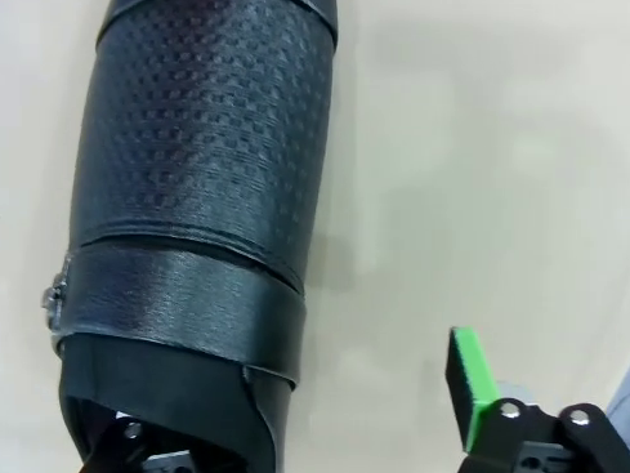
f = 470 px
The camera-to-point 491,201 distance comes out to 0.181 meters.
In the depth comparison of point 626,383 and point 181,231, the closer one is point 181,231.
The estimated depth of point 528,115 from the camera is 0.169 meters.
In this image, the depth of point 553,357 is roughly 0.203 meters.
